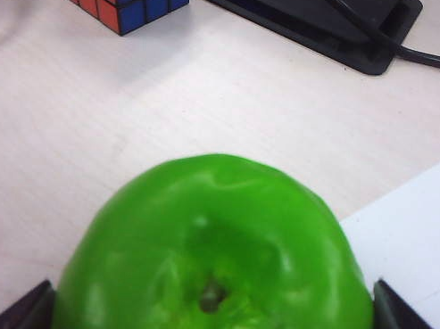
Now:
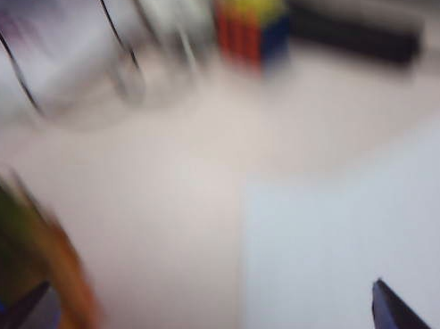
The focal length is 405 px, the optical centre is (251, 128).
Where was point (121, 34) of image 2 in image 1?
out of view
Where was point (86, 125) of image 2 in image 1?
out of view
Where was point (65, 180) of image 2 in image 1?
out of view
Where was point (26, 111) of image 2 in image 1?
out of view
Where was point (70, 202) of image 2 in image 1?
out of view
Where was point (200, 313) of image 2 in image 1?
out of view
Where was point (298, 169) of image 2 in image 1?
hidden
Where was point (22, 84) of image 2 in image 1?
out of view
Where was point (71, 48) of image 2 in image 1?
out of view
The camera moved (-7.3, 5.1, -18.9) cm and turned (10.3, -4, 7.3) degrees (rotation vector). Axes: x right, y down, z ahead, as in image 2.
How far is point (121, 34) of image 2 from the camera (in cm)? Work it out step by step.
Match in image 1: out of view, so can't triangulate
Depth ≈ 42.8 cm
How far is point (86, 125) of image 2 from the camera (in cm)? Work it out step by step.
Match in image 1: out of view, so can't triangulate
Depth ≈ 37.3 cm
